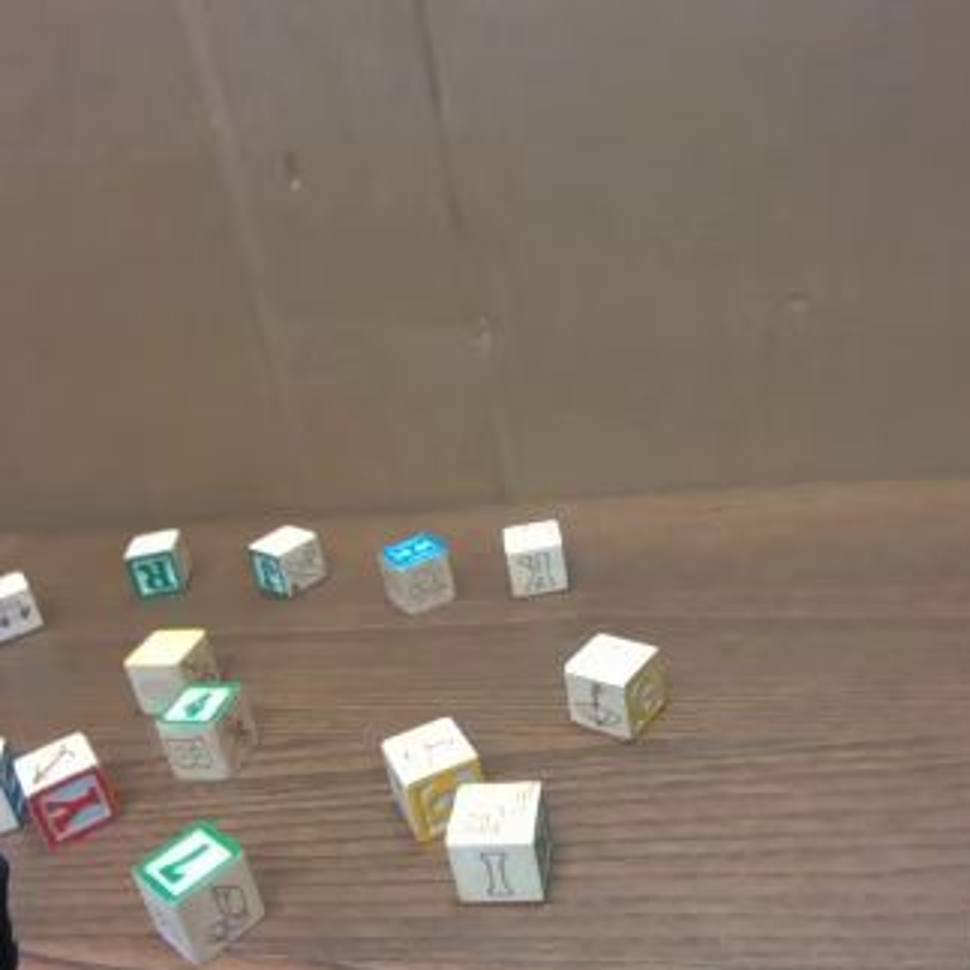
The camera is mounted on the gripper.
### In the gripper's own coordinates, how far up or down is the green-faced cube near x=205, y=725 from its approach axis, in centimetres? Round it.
Down: 18 centimetres.

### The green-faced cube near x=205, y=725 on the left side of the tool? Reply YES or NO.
YES.

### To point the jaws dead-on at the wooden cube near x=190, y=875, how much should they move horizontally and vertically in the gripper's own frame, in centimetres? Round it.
Left: 11 centimetres, then down: 17 centimetres.

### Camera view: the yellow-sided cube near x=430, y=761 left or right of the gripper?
Left.

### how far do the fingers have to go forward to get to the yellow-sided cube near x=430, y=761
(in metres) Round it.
0.23 metres.

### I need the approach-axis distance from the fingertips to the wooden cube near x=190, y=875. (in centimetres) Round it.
18 centimetres.

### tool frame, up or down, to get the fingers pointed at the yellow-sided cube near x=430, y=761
Down.

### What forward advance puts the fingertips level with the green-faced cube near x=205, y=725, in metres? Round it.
0.27 metres.

